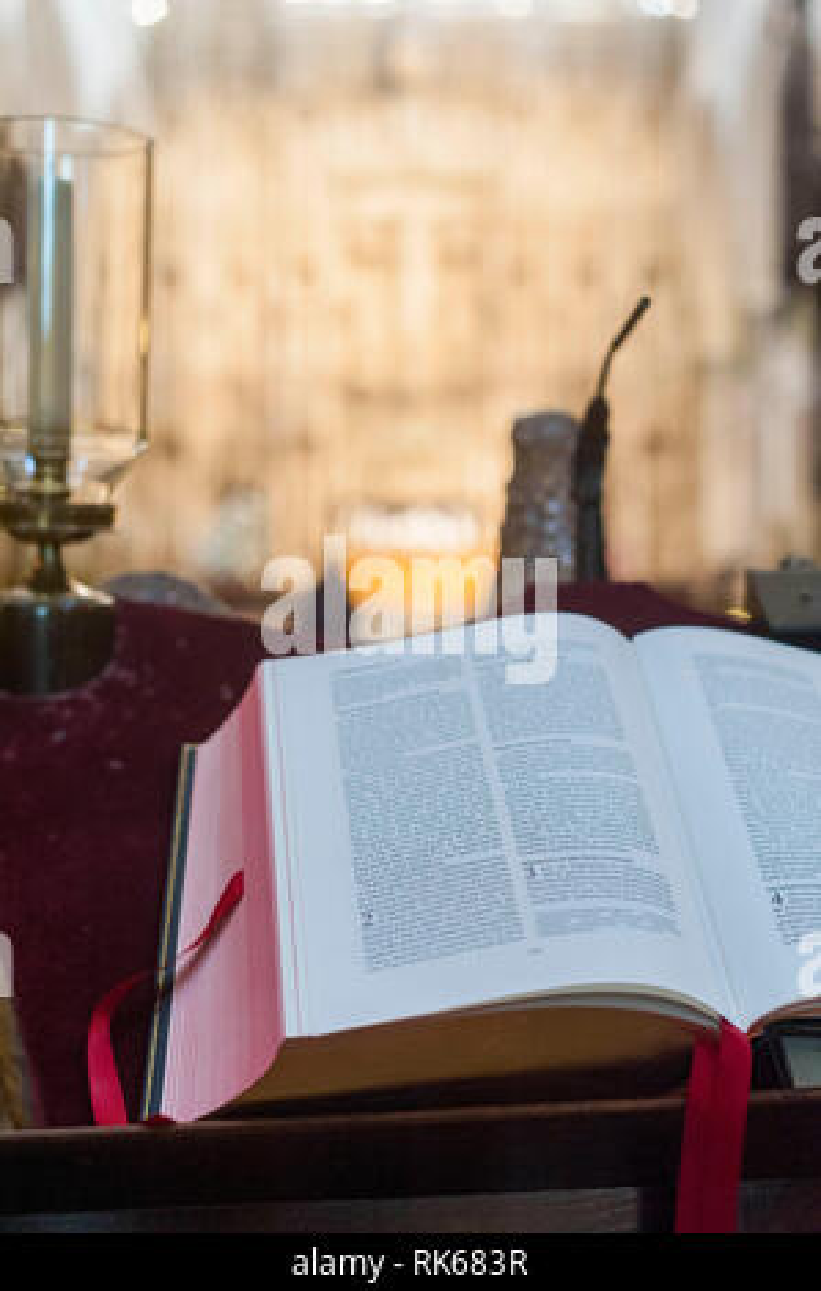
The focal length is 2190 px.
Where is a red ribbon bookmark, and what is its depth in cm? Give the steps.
Position in the image: (113, 1001)
Edges: (94, 1122), (240, 872)
Size in the image = √((240 - 94)² + (1122 - 872)²) = 290 px
True size ≈ 15.4 cm
Distance = focal length · true size / size in the image = 2190 · 15.4 / 290 = 116.3 cm
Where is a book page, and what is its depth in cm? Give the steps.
Position in the image: (479, 836)
Edges: (275, 786), (698, 896)
Size in the image = √((698 - 275)² + (896 - 786)²) = 437 px
True size ≈ 22.7 cm
Distance = focal length · true size / size in the image = 2190 · 22.7 / 437 = 113.8 cm
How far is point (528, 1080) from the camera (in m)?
1.112
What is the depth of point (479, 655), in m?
1.270
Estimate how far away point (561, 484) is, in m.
1.674
